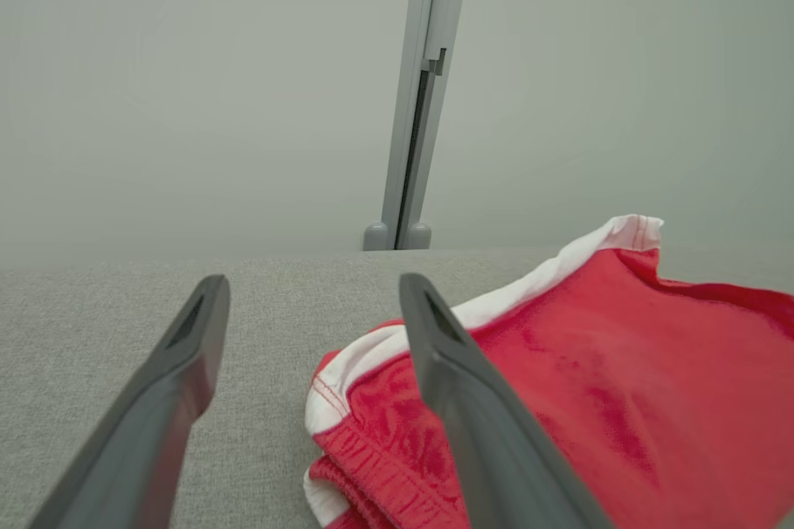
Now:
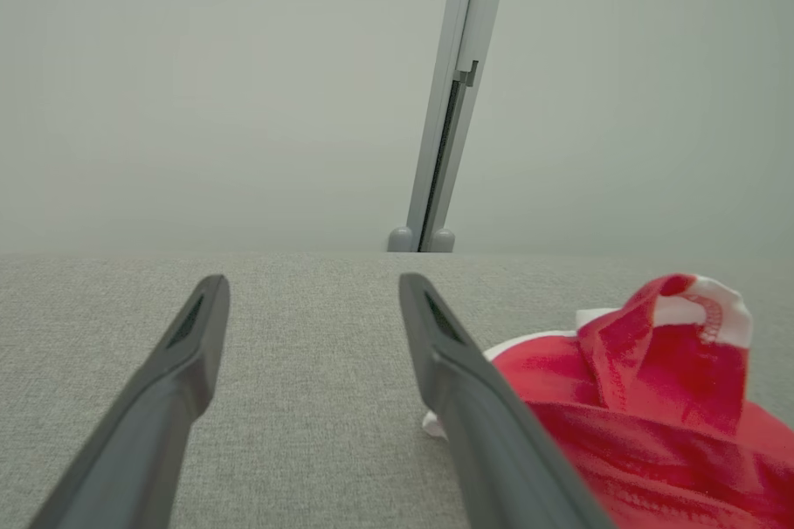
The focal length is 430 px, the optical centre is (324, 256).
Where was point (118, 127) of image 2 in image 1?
[71, 130]
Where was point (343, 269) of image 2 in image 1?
[309, 273]
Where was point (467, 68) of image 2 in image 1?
[435, 56]
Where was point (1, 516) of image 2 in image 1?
out of view
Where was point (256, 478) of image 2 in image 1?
[202, 526]
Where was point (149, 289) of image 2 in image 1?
[95, 306]
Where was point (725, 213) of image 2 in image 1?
[699, 195]
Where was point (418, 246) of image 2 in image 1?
[395, 243]
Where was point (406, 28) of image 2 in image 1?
[370, 16]
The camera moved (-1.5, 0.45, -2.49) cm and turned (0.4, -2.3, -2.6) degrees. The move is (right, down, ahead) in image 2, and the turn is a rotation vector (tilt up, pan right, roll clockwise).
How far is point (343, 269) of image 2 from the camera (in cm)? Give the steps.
In image 1: (309, 273)
Lens distortion: small
Without the rotation = (309, 273) rotated by (-0.4, 2.3, 2.6) degrees = (325, 276)
Shift in x = 325 - 343 = -18 px
Pixels from centre = 325 - 324 = 1 px
Depth = (focal length × move right - pixels from centre × move ahead) / shift = (430 × (-1.5) - 1 × (-2.49)) / (-18) = (-645 - (-2.49)) / (-18) = -642.51 / (-18) = 35.7 cm
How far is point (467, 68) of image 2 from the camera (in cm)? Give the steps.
In image 1: (435, 56)
Lens distortion: small
Without the rotation = (435, 56) rotated by (-0.4, 2.3, 2.6) degrees = (462, 63)
Shift in x = 462 - 467 = -5 px, too small to triangulate
Depth by eye ≈ 60.5 cm
